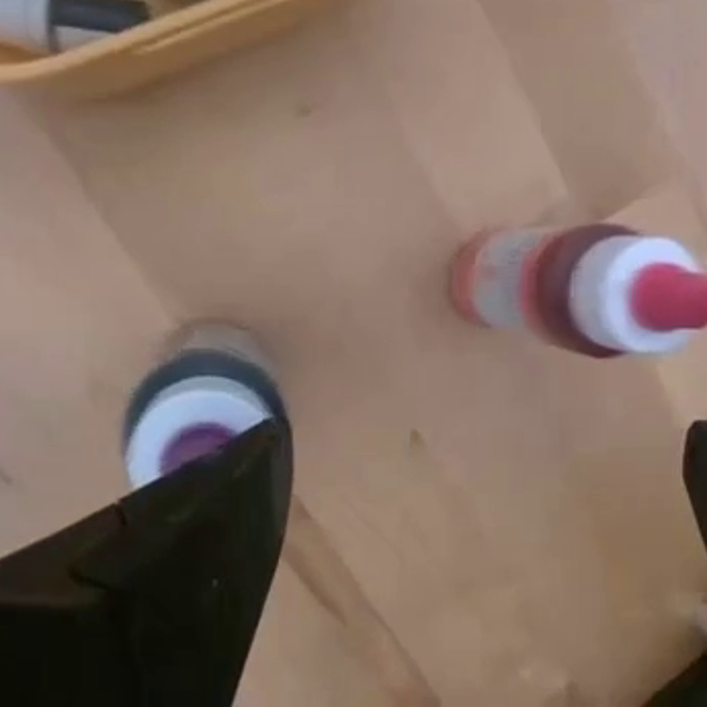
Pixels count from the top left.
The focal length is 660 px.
Query: How far is the pink bottle at (x=576, y=289) from my fingertips? Tell me briefly.
Result: Something like 6.1 cm.
